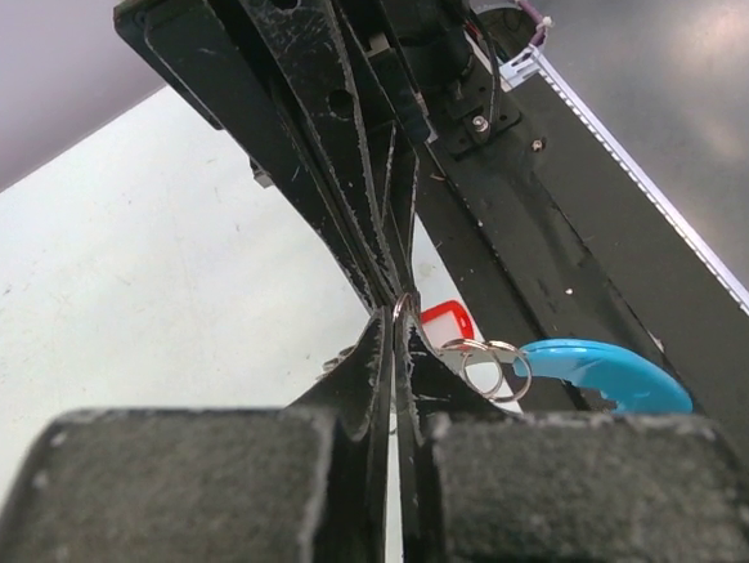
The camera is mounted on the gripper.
How much approach distance remains between the fingertips and the steel plate at column 704, row 99? [inches]
10.2 in

